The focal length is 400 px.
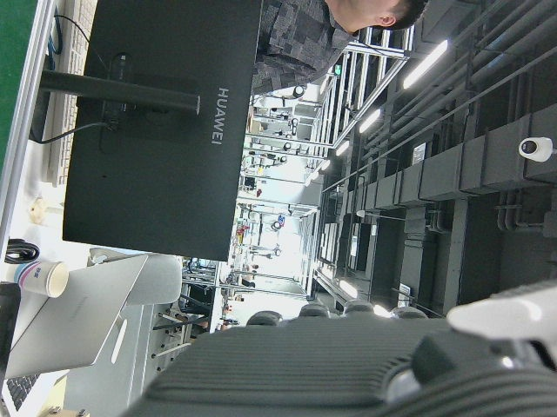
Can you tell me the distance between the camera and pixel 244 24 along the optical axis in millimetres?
732

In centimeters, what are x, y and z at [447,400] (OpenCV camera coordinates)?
(2.8, 3.2, 6.7)

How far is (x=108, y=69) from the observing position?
28.90 inches

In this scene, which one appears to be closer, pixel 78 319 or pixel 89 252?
pixel 78 319

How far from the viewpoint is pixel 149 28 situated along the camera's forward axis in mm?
732

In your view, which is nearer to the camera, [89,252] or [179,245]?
[179,245]

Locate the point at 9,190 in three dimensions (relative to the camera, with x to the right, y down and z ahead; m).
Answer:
(-0.377, -0.029, 0.561)

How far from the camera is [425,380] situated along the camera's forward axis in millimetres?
79

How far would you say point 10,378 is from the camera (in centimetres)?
77.7

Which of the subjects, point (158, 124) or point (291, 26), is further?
point (291, 26)

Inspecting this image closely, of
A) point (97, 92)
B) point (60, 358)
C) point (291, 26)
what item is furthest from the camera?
point (291, 26)

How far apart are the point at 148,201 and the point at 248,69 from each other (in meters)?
0.30

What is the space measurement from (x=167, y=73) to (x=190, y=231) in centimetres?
29.0

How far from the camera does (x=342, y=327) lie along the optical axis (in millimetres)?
108

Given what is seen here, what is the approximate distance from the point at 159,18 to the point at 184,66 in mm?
100

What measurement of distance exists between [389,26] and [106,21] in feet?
2.37

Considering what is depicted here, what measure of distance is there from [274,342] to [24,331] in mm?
916

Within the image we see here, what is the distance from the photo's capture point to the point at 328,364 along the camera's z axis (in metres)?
0.09

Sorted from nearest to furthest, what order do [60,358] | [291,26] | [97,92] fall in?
1. [97,92]
2. [60,358]
3. [291,26]

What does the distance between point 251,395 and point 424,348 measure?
3.7 centimetres

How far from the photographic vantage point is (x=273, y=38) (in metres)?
1.12

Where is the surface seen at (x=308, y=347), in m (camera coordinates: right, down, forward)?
(0.007, 0.033, 0.098)

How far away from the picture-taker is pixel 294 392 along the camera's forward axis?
0.272 feet
